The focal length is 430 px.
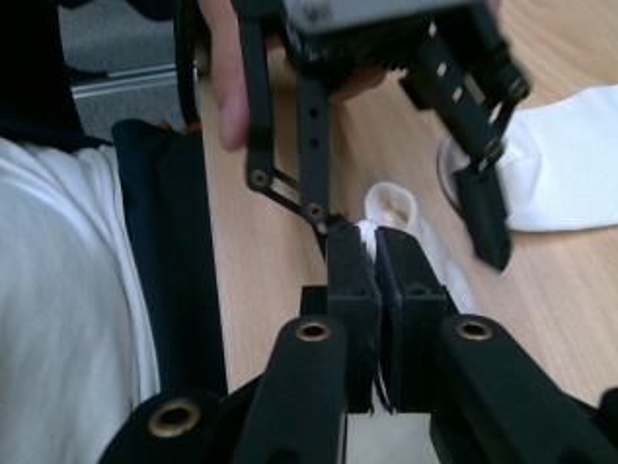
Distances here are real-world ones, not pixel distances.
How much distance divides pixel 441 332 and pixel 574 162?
194 mm

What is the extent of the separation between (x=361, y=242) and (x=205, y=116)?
0.573ft

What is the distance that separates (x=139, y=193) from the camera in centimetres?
24.6

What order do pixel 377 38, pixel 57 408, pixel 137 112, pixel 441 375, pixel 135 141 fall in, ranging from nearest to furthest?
pixel 441 375 < pixel 377 38 < pixel 57 408 < pixel 135 141 < pixel 137 112

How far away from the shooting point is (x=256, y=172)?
0.146 meters

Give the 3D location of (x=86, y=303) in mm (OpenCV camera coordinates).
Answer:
(-102, 33, 201)

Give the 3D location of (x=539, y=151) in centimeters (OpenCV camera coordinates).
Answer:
(12.4, -4.4, 22.0)

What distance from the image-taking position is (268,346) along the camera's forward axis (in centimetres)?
17.6

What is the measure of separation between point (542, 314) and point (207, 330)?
153 mm

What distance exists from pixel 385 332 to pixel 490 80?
113 millimetres

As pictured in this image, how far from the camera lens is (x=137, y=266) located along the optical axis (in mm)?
221

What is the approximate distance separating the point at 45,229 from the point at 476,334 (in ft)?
0.707

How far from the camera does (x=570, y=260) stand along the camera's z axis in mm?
188

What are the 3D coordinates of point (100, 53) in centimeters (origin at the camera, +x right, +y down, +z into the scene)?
(-67.4, -57.9, 140.9)

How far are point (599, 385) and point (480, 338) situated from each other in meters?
0.133

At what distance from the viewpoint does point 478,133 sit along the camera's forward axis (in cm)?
15.2

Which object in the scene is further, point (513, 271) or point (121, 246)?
point (121, 246)

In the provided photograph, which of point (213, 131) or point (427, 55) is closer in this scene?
point (427, 55)

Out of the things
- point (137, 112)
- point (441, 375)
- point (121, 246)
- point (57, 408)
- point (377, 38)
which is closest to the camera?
point (441, 375)

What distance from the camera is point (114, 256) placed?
22.7 centimetres

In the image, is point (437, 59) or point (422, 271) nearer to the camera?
point (422, 271)

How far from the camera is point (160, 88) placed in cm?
129.0

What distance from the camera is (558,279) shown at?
183mm
